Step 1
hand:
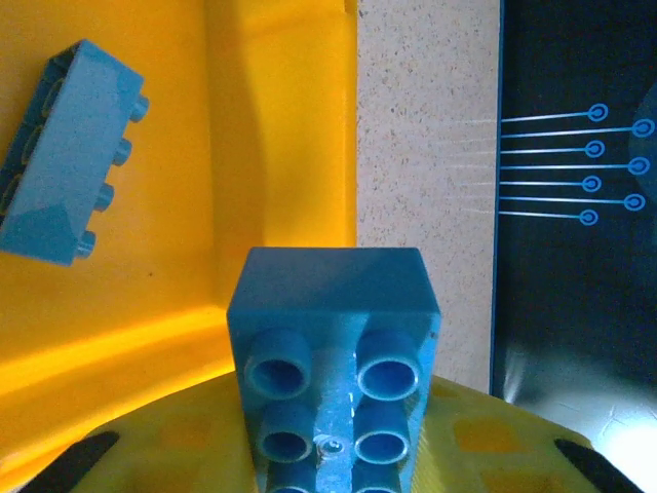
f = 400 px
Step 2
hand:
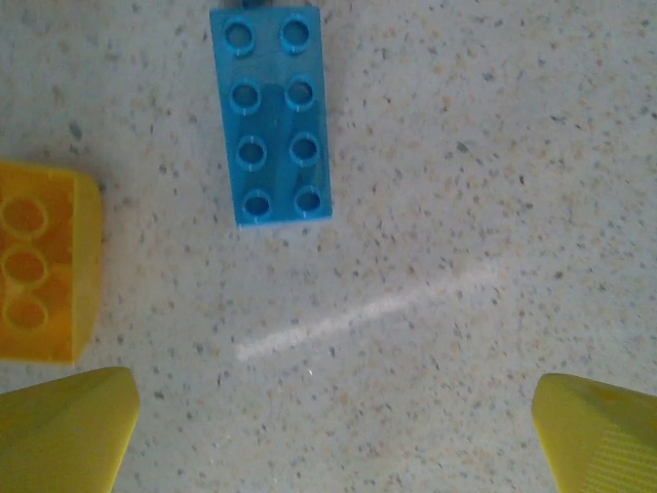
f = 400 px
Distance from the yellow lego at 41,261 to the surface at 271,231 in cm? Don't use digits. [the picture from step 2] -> seven centimetres
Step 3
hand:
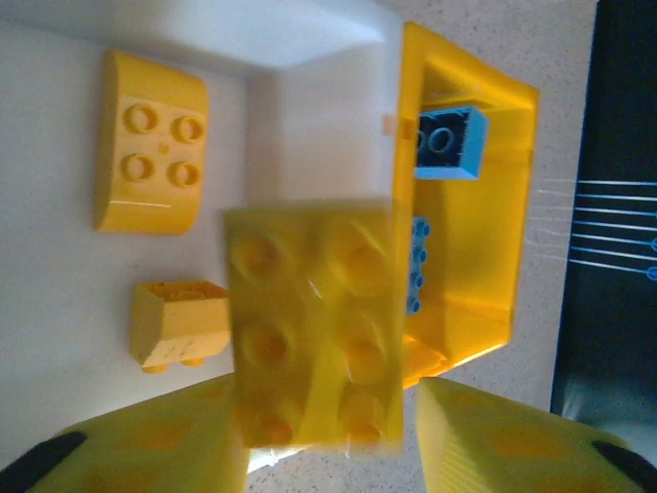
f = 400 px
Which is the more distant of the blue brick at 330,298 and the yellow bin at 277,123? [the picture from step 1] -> the yellow bin
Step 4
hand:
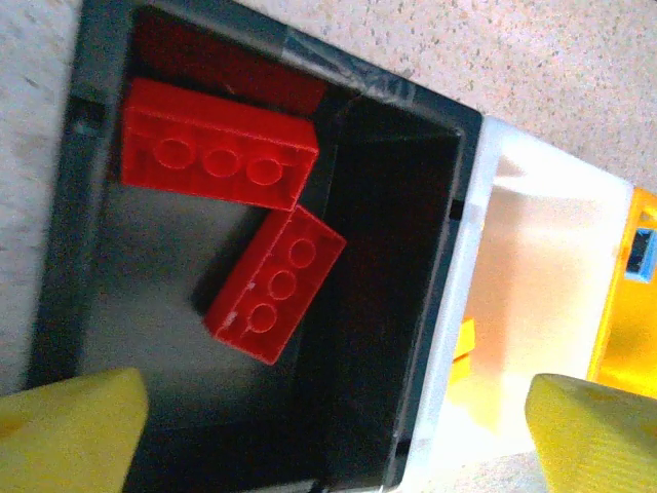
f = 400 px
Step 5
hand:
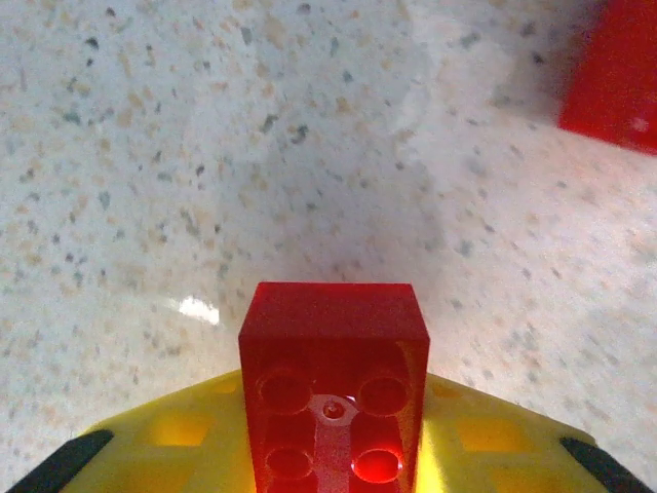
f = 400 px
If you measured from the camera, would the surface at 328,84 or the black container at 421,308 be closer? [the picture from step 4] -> the surface at 328,84
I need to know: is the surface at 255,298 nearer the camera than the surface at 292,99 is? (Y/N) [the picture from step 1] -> Y
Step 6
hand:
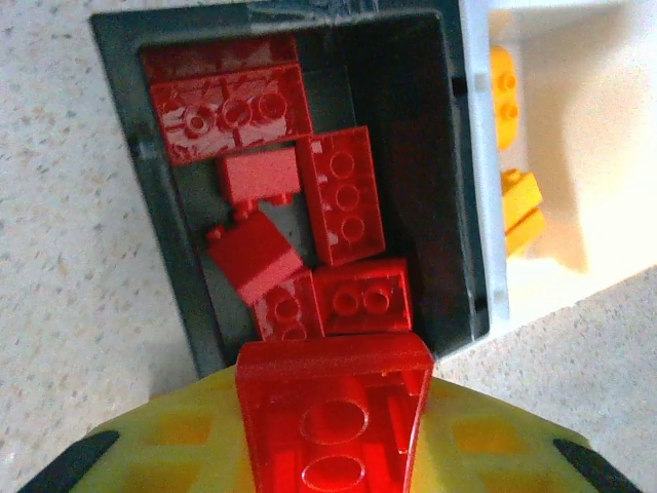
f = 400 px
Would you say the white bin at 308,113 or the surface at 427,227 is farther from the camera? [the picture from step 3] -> the surface at 427,227
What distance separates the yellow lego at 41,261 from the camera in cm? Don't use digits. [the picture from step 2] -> twelve centimetres
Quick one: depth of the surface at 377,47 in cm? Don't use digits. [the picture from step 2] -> fourteen centimetres
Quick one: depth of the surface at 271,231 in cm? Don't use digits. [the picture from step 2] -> fifteen centimetres
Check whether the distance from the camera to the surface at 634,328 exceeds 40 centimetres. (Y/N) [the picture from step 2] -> N
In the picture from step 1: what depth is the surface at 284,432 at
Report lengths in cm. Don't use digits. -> seven centimetres
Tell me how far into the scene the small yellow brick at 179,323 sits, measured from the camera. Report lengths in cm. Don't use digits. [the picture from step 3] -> fourteen centimetres
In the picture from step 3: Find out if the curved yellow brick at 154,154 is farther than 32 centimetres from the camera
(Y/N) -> N
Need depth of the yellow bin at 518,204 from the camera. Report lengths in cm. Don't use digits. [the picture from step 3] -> twenty-two centimetres
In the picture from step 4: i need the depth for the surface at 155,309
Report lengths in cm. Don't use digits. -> seventeen centimetres
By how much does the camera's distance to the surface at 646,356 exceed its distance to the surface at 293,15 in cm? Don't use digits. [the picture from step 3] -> forty centimetres
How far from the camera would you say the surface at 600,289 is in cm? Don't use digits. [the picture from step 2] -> eighteen centimetres
